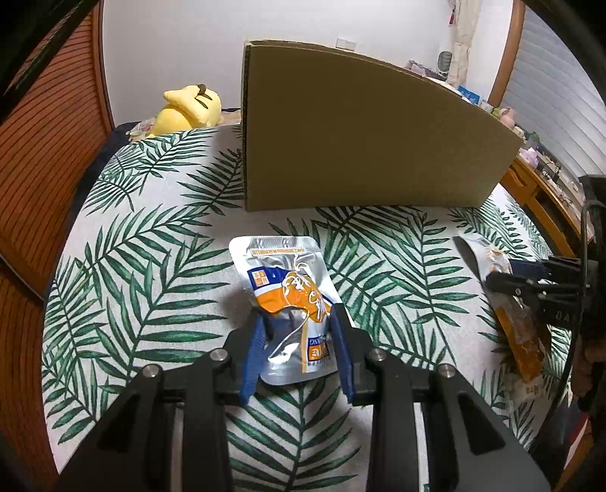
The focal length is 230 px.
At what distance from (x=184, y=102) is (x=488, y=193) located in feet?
2.69

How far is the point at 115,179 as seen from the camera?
0.19 meters

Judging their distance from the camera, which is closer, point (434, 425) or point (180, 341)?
point (434, 425)

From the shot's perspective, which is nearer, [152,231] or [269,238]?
[269,238]

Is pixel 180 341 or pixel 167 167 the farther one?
pixel 167 167

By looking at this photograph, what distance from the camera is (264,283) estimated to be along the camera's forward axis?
107mm

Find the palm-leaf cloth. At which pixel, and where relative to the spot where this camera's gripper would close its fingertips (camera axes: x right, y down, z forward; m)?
(152, 288), offset (-0.096, -0.011, -0.003)

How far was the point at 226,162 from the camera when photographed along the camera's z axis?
222 mm

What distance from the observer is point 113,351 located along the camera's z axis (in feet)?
0.31

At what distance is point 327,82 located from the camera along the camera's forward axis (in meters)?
0.10

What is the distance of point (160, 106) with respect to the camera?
1.34 metres

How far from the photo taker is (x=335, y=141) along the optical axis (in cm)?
14.1

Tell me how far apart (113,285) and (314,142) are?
0.17 m

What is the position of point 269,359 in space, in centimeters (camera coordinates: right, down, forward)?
(-1.5, 5.1, 10.2)

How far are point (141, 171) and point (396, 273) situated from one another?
0.27 meters

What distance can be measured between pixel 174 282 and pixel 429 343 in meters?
0.17

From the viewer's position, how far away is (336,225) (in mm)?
184

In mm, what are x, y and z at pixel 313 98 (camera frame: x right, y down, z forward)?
(7, -87, 112)

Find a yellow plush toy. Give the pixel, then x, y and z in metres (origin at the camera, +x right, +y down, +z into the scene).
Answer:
(189,110), at (-0.356, -0.452, 0.584)
